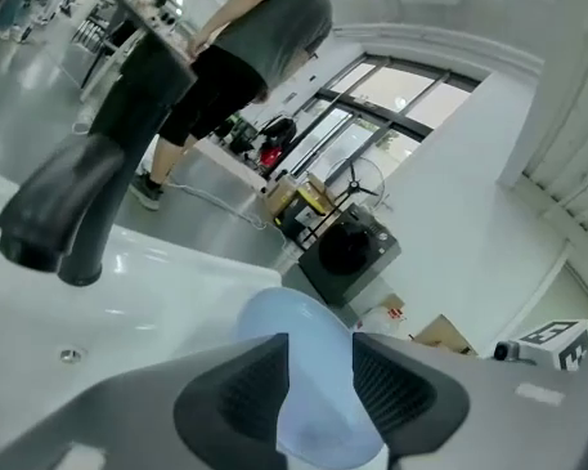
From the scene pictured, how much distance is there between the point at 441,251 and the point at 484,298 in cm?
69.9

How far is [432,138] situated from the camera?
223.4 cm

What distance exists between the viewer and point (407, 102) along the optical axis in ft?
9.572

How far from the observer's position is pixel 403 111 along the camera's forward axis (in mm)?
2898

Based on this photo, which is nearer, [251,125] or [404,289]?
[404,289]

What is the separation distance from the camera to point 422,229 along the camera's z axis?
200.5 centimetres

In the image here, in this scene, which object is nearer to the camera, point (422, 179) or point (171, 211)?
point (171, 211)

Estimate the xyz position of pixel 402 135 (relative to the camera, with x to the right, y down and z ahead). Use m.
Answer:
(1.798, -1.733, 2.821)

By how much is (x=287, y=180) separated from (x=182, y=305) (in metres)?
2.617

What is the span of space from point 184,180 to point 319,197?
5.803ft

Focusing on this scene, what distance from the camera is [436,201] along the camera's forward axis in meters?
1.988

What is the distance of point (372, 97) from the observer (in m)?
3.424

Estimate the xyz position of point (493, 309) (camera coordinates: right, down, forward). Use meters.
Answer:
(2.028, 0.765, 1.302)

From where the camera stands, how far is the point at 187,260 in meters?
0.231

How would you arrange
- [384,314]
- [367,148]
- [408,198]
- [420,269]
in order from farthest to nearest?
[367,148], [408,198], [420,269], [384,314]

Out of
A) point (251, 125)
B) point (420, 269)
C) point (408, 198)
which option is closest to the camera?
point (420, 269)

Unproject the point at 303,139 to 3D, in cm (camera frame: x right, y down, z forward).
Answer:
(16.4, -212.3, 410.6)

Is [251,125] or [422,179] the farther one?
[251,125]

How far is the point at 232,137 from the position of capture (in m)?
4.320

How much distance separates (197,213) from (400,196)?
7.530 feet

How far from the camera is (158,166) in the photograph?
89.9 cm

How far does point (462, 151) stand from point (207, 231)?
308.6cm

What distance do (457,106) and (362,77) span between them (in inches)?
93.87
